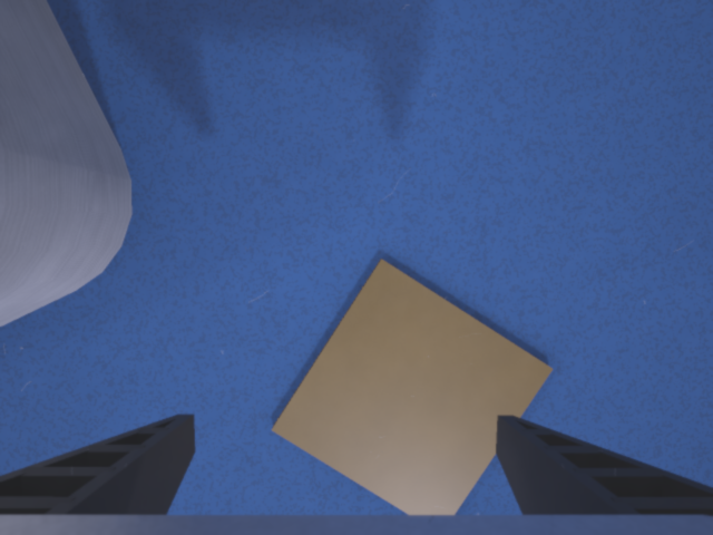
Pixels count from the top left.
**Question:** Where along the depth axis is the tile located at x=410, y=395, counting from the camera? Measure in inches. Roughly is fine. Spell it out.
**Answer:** Nine inches.

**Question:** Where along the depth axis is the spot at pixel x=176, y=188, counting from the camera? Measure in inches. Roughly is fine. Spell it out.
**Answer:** Nine inches.

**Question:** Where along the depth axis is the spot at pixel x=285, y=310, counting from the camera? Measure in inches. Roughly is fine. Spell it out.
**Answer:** Nine inches.

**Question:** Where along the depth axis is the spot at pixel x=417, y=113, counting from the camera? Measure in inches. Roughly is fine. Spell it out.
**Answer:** Nine inches.

